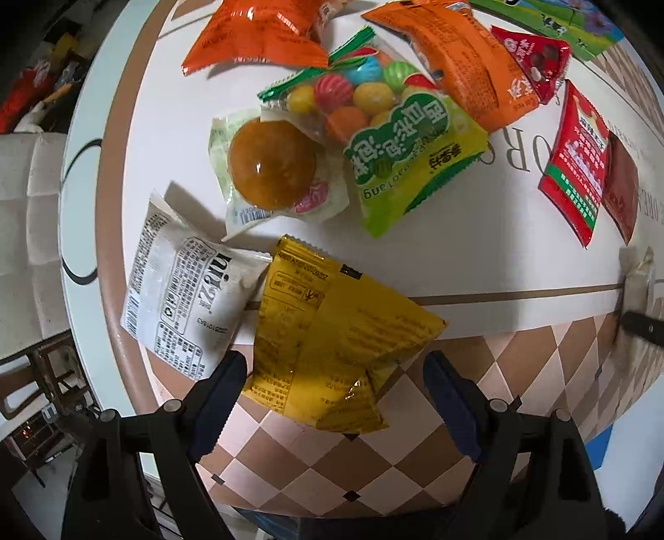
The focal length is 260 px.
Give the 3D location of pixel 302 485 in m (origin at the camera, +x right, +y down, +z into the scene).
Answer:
(-0.026, 0.161, 0.155)

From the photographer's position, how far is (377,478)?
150mm

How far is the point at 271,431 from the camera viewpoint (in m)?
0.145

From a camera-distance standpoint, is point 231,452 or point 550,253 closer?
point 550,253

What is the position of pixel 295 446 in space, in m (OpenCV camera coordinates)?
(-0.027, 0.111, 0.146)

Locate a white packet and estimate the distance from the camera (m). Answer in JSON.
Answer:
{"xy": [182, 286], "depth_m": 0.118}

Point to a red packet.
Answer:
(577, 165)

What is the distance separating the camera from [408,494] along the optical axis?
154mm

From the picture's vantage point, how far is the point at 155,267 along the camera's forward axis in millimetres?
117

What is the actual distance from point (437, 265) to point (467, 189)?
0.139ft

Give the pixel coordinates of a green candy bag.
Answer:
(398, 150)

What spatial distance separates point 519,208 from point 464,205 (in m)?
0.036

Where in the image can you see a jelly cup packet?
[270,170]

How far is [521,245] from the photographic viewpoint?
111 millimetres

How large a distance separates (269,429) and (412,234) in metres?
0.147

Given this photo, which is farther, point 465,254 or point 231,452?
point 231,452

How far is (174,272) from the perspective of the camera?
4.58 inches

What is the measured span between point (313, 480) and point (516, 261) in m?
0.205

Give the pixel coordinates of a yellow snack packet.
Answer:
[332,337]

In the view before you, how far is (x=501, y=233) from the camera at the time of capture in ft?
0.364

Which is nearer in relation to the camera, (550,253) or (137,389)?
(550,253)

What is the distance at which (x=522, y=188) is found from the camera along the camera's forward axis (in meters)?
0.105
